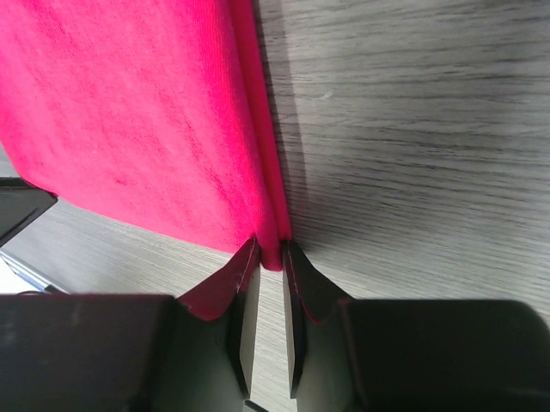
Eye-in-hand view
Identify whichever of the surface at (161, 17) and the surface at (32, 151) lies farther from the camera.
=> the surface at (32, 151)
The surface at (311, 106): more than 20 centimetres from the lens or not?
=> no
Report the depth value at the surface at (37, 133).
=> 19.5 centimetres
Need to know if the surface at (383, 257) is further from the camera than the surface at (247, 33).
=> yes
Depth reading at the surface at (119, 204)?
=> 19.0 centimetres
